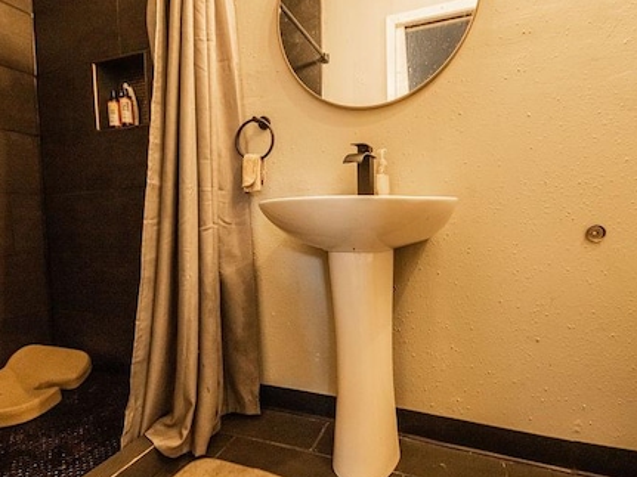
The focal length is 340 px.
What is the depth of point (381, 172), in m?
1.036
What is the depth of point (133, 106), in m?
1.453
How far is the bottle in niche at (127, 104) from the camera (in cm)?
143.4
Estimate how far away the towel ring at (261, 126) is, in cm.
120.7
